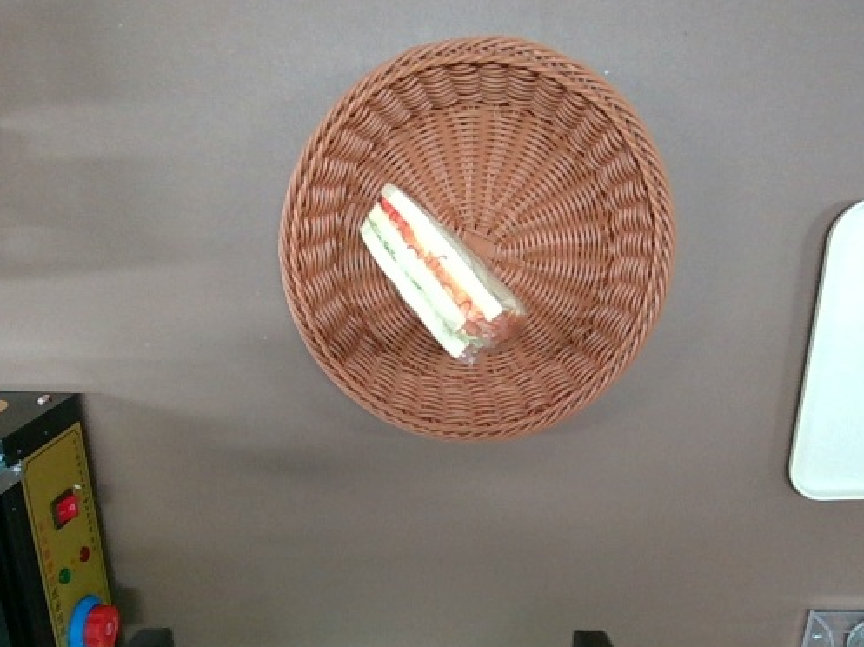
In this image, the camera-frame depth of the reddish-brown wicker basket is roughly 51.0 cm.
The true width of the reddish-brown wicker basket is 28.9 cm.
